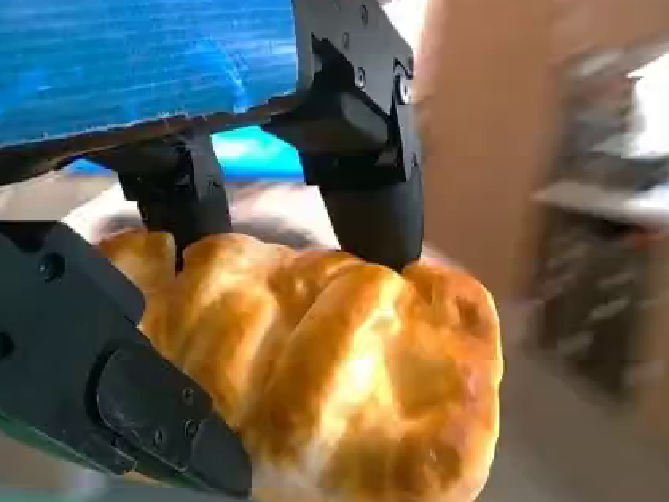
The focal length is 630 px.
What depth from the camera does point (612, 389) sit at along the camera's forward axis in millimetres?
2674

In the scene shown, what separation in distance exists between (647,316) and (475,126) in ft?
5.121

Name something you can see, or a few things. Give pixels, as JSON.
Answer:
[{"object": "bread", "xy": [319, 375]}]

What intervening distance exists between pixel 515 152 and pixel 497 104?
310 millimetres

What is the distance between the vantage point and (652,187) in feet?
9.512

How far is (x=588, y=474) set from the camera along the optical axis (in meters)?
2.118

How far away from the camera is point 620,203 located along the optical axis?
2.859 metres

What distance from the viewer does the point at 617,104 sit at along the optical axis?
3.037 m

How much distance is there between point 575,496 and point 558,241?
1518 millimetres

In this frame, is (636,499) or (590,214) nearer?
(636,499)

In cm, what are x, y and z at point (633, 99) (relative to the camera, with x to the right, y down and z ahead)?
(140.4, -71.5, 296.3)

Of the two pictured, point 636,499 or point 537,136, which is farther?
point 537,136

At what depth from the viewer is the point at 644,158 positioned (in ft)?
9.641

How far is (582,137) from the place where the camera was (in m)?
3.203

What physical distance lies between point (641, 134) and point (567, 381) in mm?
1200

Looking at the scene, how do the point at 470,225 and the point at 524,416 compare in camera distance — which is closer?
the point at 524,416

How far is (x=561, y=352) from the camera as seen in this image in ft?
10.059

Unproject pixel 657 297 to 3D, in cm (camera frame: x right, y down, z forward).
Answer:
(124.7, 17.6, 249.2)
